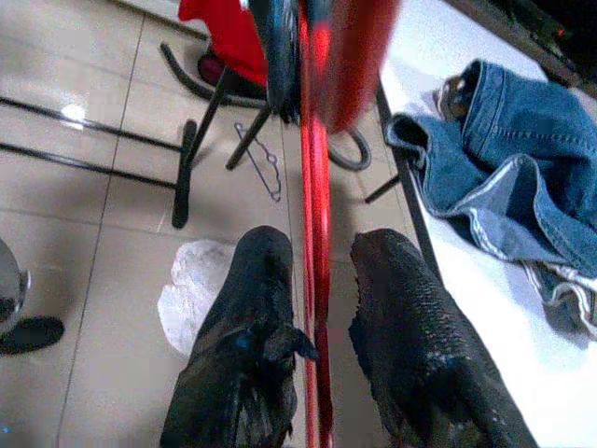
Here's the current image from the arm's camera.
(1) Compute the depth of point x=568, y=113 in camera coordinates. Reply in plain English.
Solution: It's roughly 0.441 m from the lens.
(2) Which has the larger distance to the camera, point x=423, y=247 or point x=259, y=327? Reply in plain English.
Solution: Point x=423, y=247, I'd say.
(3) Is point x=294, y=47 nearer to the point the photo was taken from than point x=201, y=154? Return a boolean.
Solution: true
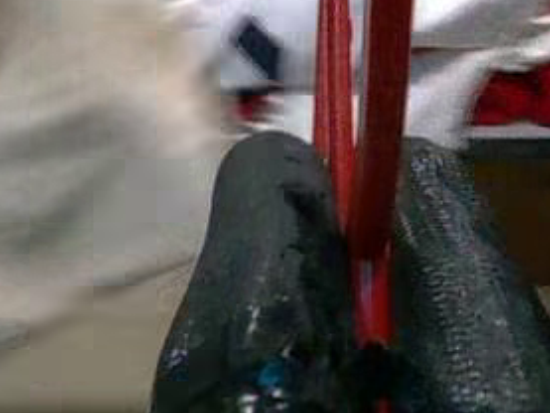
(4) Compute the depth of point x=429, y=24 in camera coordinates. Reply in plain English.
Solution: It's roughly 0.542 m from the lens.
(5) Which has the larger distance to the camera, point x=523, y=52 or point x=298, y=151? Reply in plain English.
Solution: Point x=523, y=52, I'd say.
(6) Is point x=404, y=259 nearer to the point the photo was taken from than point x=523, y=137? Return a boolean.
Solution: true
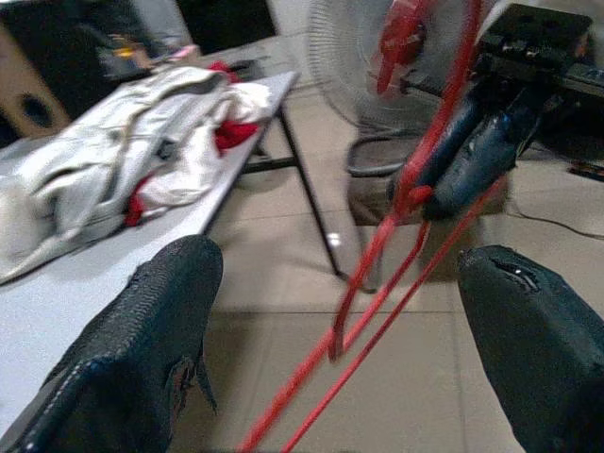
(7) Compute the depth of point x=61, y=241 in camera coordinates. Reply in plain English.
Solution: It's roughly 0.553 m from the lens.
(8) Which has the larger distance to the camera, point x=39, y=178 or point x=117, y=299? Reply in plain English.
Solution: Point x=39, y=178, I'd say.
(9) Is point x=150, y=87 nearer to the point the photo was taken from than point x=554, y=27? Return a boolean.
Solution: false
